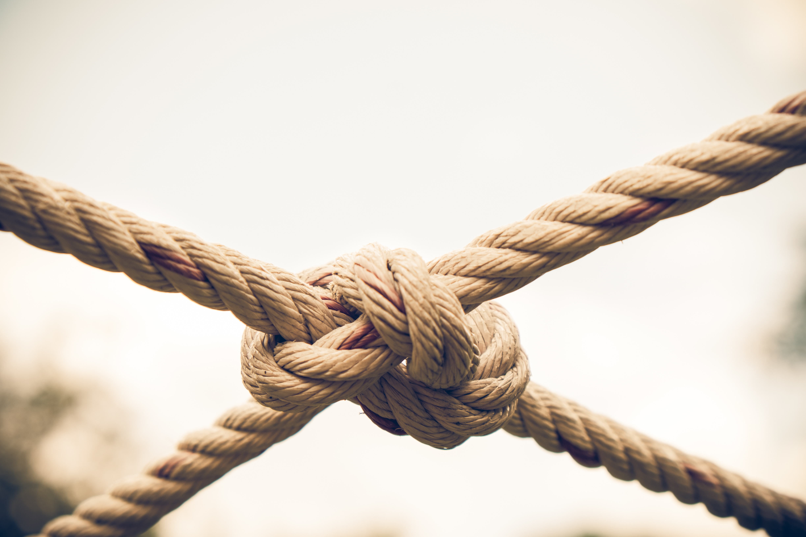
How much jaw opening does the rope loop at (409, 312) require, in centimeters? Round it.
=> 2 cm
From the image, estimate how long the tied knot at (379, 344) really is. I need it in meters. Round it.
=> 0.09 m
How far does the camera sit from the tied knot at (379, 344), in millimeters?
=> 133 mm
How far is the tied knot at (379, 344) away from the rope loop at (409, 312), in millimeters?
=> 16 mm
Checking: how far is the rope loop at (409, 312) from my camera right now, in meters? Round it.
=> 0.13 m
